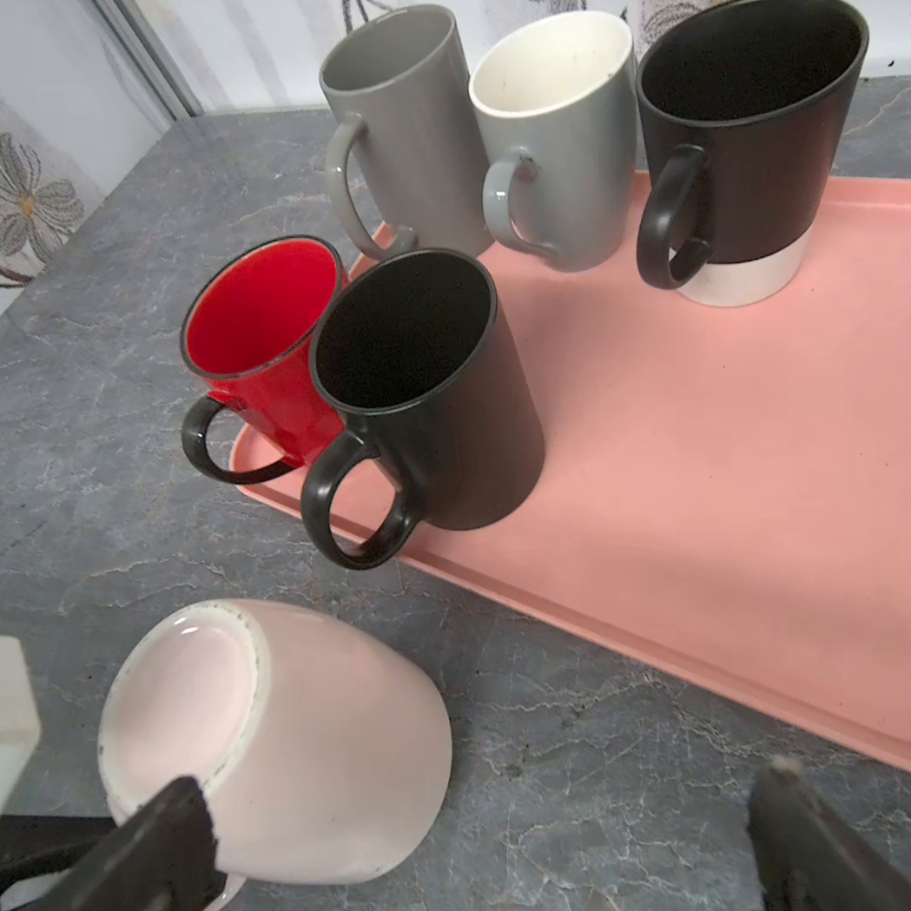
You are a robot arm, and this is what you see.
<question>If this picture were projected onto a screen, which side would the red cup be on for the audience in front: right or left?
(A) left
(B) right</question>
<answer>(A)</answer>
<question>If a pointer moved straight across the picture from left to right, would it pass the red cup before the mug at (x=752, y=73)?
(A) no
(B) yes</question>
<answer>(B)</answer>
